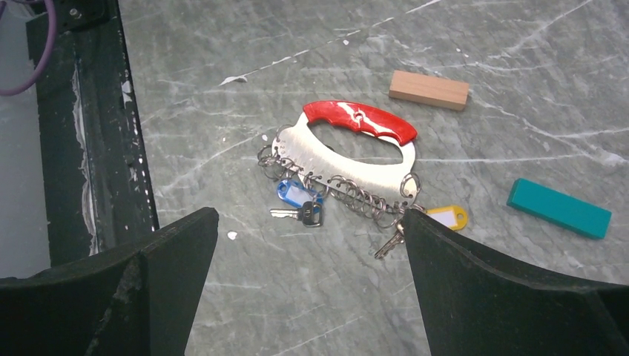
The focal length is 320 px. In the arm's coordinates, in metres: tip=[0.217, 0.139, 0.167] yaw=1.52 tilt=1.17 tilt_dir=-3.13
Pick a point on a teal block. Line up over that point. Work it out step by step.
Teal block: at (564, 211)
Going straight down, the gripper lands at: (337, 245)
Error right in the image ≈ 0.197 m
Error up in the image ≈ 0.027 m
Image right, in the arm's axes = (cos(yaw), sin(yaw)) = (cos(1.52), sin(1.52)) = (0.051, 0.999)
Image up, in the arm's axes = (-sin(yaw), cos(yaw)) = (-0.999, 0.051)
Move = error right × image right + error up × image up = 0.197 × (0.051, 0.999) + 0.027 × (-0.999, 0.051) = (-0.017, 0.198) m
Goal = tip + move = (0.217, 0.139) + (-0.017, 0.198) = (0.200, 0.337) m
Length of the move = √((-0.017)² + 0.198²) = 0.199 m
Lined up before moving (within 0.02 m)? 0.199 ≥ 0.02, so no
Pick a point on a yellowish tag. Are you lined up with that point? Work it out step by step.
Yellowish tag: at (451, 215)
Going straight down, the gripper lands at: (337, 245)
Error right in the image ≈ 0.105 m
Error up in the image ≈ 0.026 m
Image right, in the arm's axes = (cos(yaw), sin(yaw)) = (cos(1.52), sin(1.52)) = (0.051, 0.999)
Image up, in the arm's axes = (-sin(yaw), cos(yaw)) = (-0.999, 0.051)
Move = error right × image right + error up × image up = 0.105 × (0.051, 0.999) + 0.026 × (-0.999, 0.051) = (-0.021, 0.106) m
Goal = tip + move = (0.217, 0.139) + (-0.021, 0.106) = (0.196, 0.245) m
Length of the move = √((-0.021)² + 0.106²) = 0.108 m
Lined up (within 0.02 m)? 0.108 ≥ 0.02, so no
